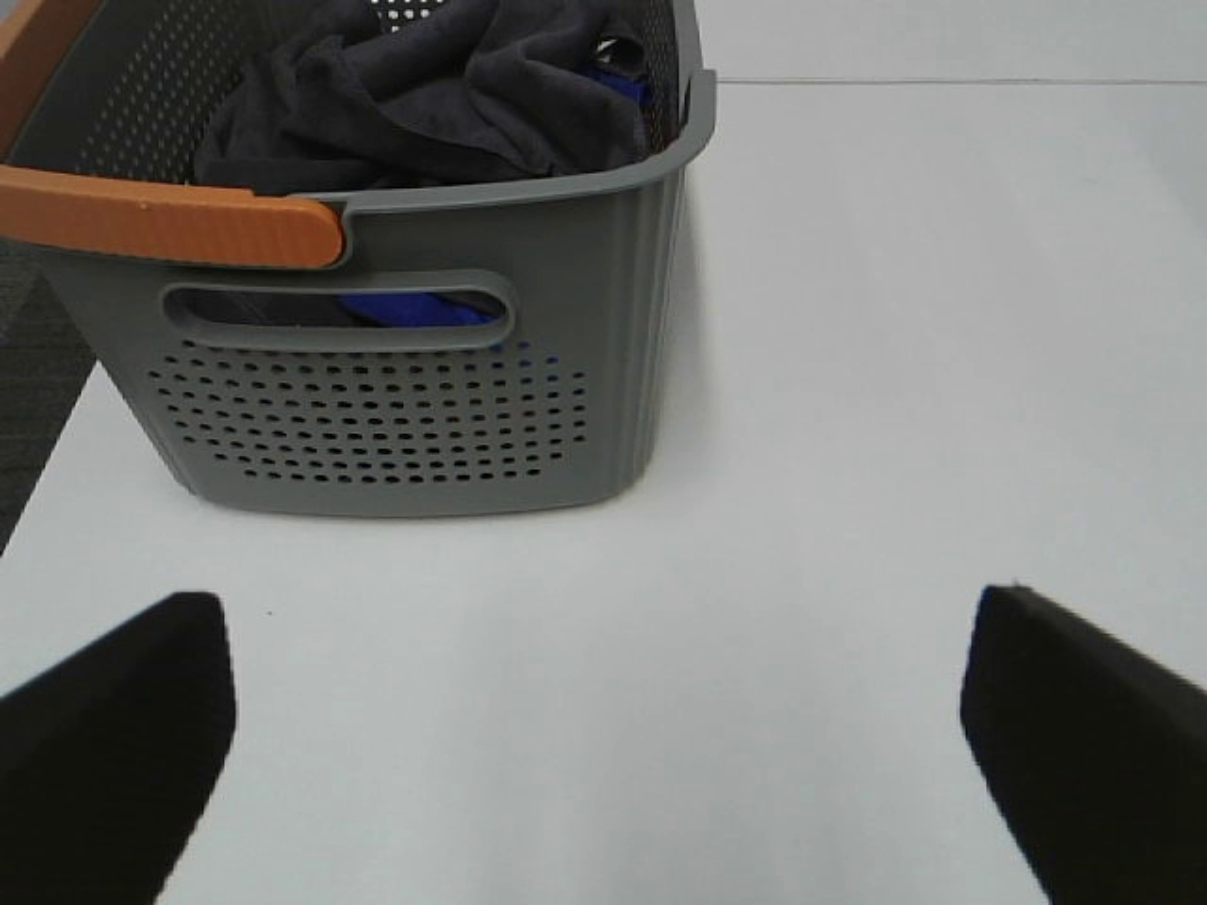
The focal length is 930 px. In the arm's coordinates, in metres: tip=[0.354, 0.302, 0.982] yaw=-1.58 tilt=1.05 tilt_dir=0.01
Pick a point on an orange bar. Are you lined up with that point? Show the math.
Orange bar: pixel (172, 217)
Spot straight below the gripper: below the image
Error right in the image ≈ -0.131 m
Error up in the image ≈ 0.176 m
Image right, in the arm's axes = (cos(yaw), sin(yaw)) = (cos(-1.58), sin(-1.58)) = (-0.009, -1.000)
Image up, in the arm's axes = (-sin(yaw), cos(yaw)) = (1.000, -0.009)
Move = error right × image right + error up × image up = -0.131 × (-0.009, -1.000) + 0.176 × (1.000, -0.009) = (0.177, 0.129) m
Goal = tip + move = (0.354, 0.302) + (0.177, 0.129) = (0.531, 0.431) m
Length of the move = √(0.177² + 0.129²) = 0.219 m
Lined up (within 0.02 m)? 0.219 ≥ 0.02, so no
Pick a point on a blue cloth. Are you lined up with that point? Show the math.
Blue cloth: pixel (406, 308)
Spot straight below the gripper: below the image
Error right in the image ≈ -0.093 m
Error up in the image ≈ 0.268 m
Image right, in the arm's axes = (cos(yaw), sin(yaw)) = (cos(-1.58), sin(-1.58)) = (-0.009, -1.000)
Image up, in the arm's axes = (-sin(yaw), cos(yaw)) = (1.000, -0.009)
Move = error right × image right + error up × image up = -0.093 × (-0.009, -1.000) + 0.268 × (1.000, -0.009) = (0.269, 0.091) m
Goal = tip + move = (0.354, 0.302) + (0.269, 0.091) = (0.623, 0.393) m
Length of the move = √(0.269² + 0.091²) = 0.284 m
Lined up (within 0.02 m)? 0.284 ≥ 0.02, so no
